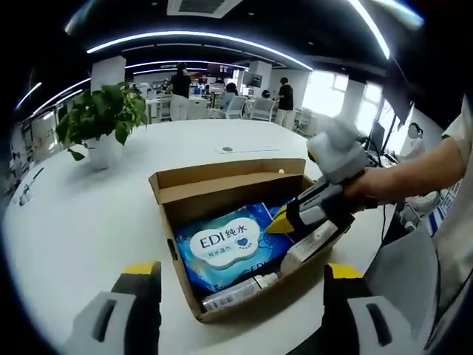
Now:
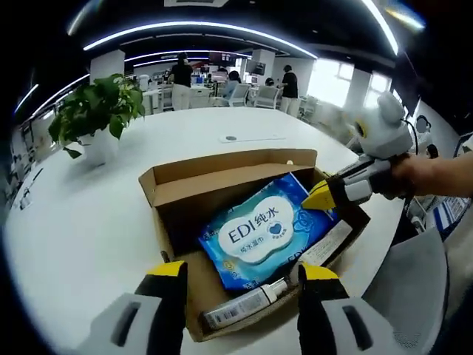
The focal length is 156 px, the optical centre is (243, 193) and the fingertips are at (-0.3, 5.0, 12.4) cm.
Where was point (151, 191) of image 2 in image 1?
[157, 192]
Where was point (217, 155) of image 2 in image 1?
[215, 164]
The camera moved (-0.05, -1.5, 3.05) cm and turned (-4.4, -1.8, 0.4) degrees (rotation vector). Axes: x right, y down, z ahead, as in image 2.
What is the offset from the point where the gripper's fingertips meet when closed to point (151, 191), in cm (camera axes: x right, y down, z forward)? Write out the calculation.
Same point in image 1: (157, 192)
Lens distortion: too large to triangulate
Depth by eye ≈ 19.5 cm
Right of the camera ≈ -13.3 cm
Down from the camera ≈ -0.3 cm
Offset = (right, down, depth) - fingertips = (-13.3, -0.3, 19.5) - (-0.3, 5.0, 12.4) = (-13.0, -5.3, 7.1) cm
Between the fingers? no
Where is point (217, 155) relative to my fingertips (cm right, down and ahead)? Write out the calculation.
Same point in image 1: (215, 164)
Lens distortion: small
With the camera's turn undone = (215, 164) rotated by (4.4, 1.8, -0.4) degrees = (219, 152)
Shift in y = 152 - 155 = -3 px, too small to triangulate
Depth by eye ≈ 34.1 cm
Right of the camera ≈ -5.9 cm
Down from the camera ≈ -8.4 cm
Offset = (right, down, depth) - fingertips = (-5.9, -8.4, 34.1) - (-0.3, 5.0, 12.4) = (-5.6, -13.4, 21.7) cm
Between the fingers? no
